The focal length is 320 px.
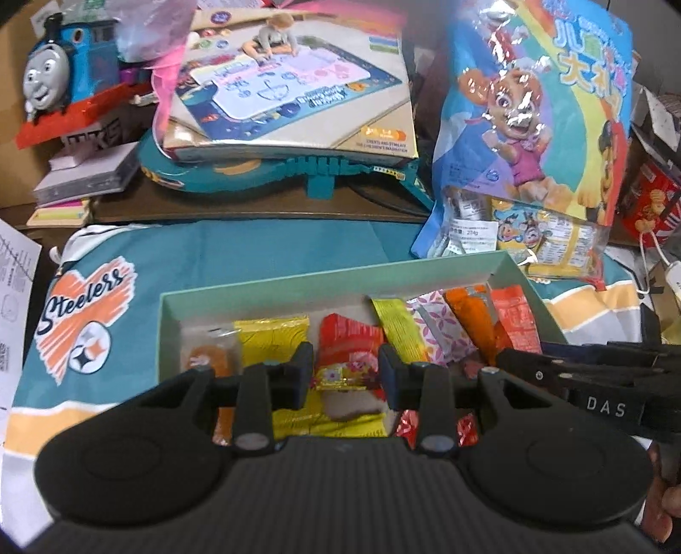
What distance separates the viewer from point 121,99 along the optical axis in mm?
333

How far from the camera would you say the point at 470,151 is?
349 millimetres

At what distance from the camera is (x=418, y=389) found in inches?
3.87

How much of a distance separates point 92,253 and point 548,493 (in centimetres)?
48.4

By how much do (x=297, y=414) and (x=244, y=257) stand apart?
0.200 metres

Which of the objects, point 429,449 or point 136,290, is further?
point 136,290

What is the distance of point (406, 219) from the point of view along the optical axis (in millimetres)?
438

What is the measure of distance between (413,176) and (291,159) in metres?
0.175

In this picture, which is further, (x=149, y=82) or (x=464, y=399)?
(x=149, y=82)

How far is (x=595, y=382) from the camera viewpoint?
10.4cm

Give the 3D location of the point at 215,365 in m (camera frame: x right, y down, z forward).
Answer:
(-0.105, 0.075, 0.236)

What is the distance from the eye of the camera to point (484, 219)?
383 mm

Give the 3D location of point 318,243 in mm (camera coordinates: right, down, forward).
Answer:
(-31, -38, 391)

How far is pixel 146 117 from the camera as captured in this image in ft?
1.656

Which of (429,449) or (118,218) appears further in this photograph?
(118,218)

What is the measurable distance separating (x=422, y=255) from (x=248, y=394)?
352 mm

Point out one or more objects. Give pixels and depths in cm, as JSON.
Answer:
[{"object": "green box", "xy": [324, 279], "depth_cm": 29.3}, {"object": "large cartoon snack bag", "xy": [536, 111], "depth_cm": 30.8}, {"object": "red pouch", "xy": [347, 337], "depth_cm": 27.2}, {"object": "small yellow-and-red candy", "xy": [346, 375], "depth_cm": 25.2}, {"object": "yellow bar", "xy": [273, 337], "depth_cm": 27.4}]

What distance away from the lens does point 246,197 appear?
0.416m
